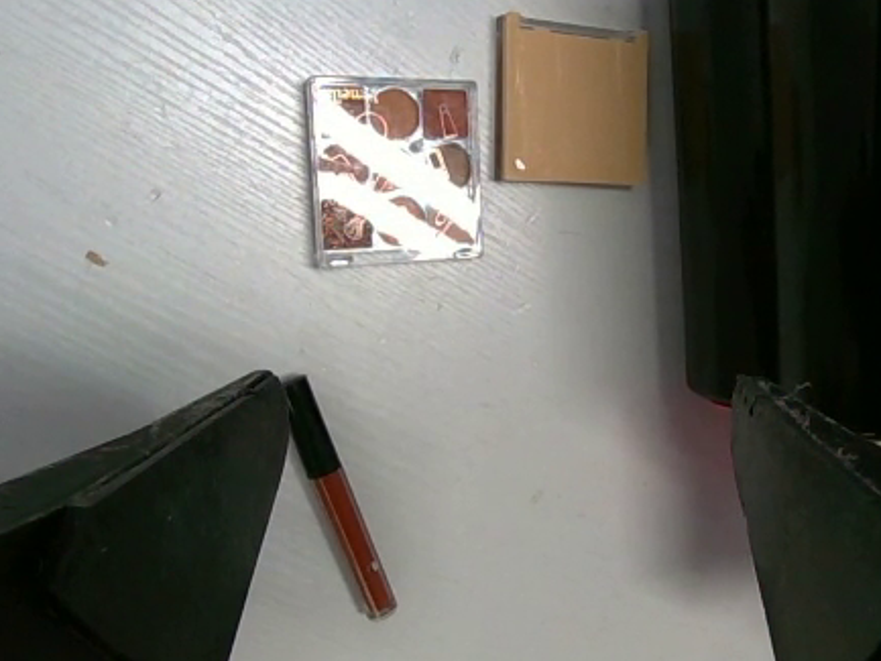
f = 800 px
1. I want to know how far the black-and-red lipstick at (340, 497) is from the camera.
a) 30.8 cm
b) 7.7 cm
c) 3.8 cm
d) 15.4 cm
a
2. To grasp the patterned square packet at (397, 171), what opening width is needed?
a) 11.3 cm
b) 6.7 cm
b
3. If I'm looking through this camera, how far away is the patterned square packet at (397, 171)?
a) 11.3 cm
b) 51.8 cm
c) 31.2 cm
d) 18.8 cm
c
